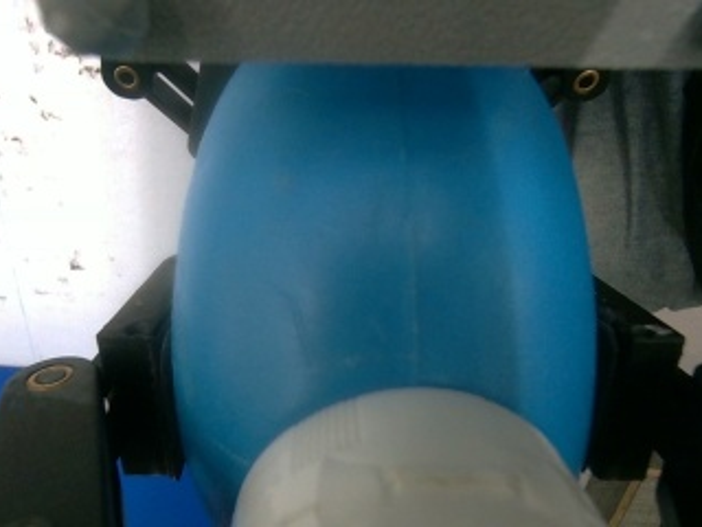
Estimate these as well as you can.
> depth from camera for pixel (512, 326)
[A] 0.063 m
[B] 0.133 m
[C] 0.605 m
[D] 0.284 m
A
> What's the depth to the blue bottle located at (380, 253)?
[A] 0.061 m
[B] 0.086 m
A
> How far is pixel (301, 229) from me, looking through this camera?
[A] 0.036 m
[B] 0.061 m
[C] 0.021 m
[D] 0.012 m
B
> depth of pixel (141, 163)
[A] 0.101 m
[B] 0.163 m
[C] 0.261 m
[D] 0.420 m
C
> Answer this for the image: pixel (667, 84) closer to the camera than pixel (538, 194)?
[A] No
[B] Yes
A
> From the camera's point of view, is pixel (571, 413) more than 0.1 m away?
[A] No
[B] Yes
A
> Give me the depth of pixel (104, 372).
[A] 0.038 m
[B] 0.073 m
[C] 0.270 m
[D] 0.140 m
B
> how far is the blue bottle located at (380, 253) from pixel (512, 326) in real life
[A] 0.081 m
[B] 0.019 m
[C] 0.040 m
B
